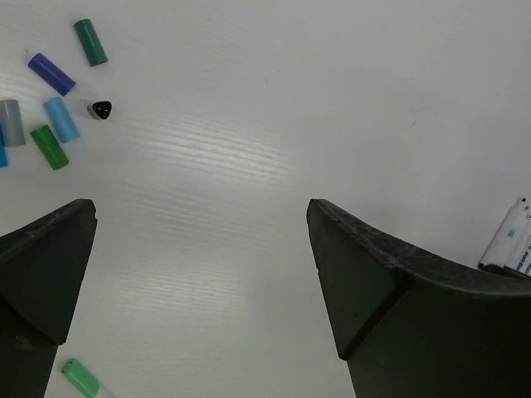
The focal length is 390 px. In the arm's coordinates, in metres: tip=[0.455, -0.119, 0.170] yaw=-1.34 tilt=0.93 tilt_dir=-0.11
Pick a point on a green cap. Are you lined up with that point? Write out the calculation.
Green cap: pixel (76, 373)
Spot straight below the gripper: (123, 179)
Error right in the picture ≈ -0.037 m
Error up in the picture ≈ -0.141 m
Picture right, in the arm's axes = (cos(yaw), sin(yaw)) = (cos(-1.34), sin(-1.34)) = (0.229, -0.973)
Picture up, in the arm's axes = (-sin(yaw), cos(yaw)) = (0.973, 0.229)
Move = error right · picture right + error up · picture up = -0.037 · (0.229, -0.973) + (-0.141) · (0.973, 0.229) = (-0.146, 0.004) m
Goal = tip + move = (0.455, -0.119) + (-0.146, 0.004) = (0.309, -0.115) m
Length of the move = √((-0.146)² + 0.004²) = 0.146 m
Lined up (within 0.02 m)? 0.146 ≥ 0.02, so no
